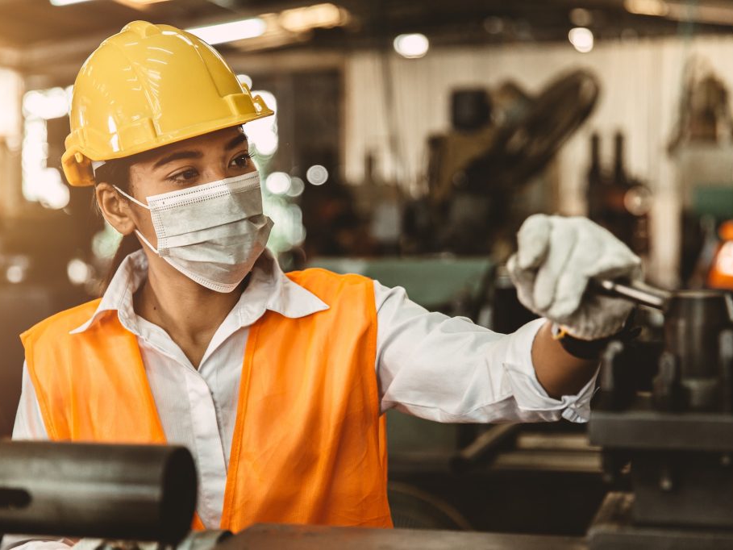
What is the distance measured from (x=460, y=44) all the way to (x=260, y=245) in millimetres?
8952

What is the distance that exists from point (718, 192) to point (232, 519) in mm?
4584

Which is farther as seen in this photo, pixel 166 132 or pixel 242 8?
pixel 242 8

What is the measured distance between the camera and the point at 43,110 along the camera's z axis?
151 inches

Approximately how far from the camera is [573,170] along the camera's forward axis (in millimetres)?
9327

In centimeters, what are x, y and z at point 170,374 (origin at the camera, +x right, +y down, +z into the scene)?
(-31, 16, 142)

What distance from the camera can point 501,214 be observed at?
13.7 feet

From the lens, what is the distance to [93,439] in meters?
1.38

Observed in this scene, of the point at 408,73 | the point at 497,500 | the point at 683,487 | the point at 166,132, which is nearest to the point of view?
the point at 683,487

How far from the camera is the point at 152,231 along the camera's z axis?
4.66 ft

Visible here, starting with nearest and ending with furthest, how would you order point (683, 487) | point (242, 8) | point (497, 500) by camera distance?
point (683, 487)
point (497, 500)
point (242, 8)

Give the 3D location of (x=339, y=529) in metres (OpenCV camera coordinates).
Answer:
(-0.03, 0.28, 1.00)

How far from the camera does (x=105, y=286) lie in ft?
5.10

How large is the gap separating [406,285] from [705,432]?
168cm

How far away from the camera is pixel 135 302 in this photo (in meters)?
1.51

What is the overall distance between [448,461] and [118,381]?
1.27m

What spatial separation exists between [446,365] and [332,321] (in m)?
0.20

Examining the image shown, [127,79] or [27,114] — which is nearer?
[127,79]

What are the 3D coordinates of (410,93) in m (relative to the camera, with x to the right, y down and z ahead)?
(0.49, -2.03, 10.04)

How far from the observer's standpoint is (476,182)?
408 cm

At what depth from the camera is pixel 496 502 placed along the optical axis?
2533 mm

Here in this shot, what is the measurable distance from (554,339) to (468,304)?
1.25 m

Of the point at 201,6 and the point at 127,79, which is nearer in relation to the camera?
the point at 127,79
